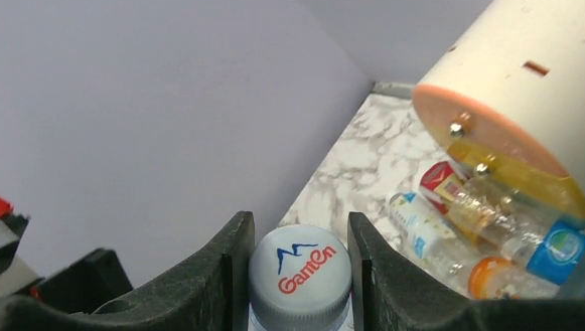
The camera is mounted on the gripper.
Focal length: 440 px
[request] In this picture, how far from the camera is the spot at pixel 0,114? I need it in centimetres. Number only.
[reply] 70.9
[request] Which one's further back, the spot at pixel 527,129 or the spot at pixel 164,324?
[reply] spot at pixel 527,129
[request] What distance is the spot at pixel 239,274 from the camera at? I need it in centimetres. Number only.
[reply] 11.1
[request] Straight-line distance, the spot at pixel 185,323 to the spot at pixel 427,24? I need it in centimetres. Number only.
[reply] 70.0
